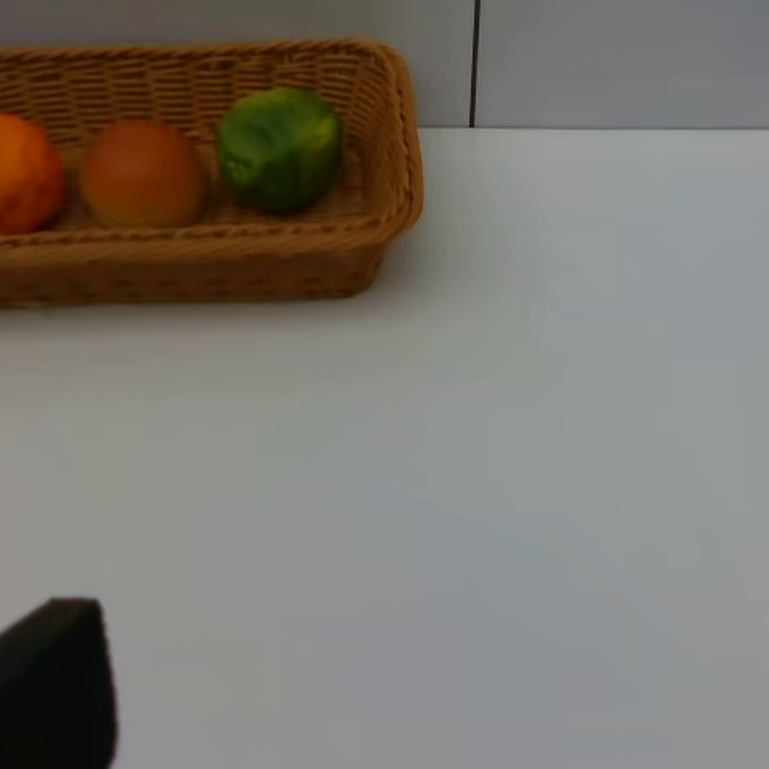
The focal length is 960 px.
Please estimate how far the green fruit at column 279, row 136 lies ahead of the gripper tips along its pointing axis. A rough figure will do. The green fruit at column 279, row 136: 0.43 metres.
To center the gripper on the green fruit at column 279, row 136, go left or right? I'm going with left.
